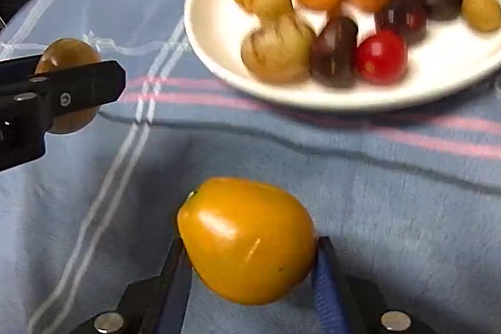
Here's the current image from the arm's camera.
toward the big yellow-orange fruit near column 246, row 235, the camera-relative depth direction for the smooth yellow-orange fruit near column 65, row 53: closer
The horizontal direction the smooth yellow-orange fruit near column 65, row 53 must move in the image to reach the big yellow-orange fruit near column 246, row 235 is right.
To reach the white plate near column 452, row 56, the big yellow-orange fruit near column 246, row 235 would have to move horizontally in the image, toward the right.
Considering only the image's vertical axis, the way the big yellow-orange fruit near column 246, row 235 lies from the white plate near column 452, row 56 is down.
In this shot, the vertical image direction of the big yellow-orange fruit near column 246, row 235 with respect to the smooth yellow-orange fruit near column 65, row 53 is down.
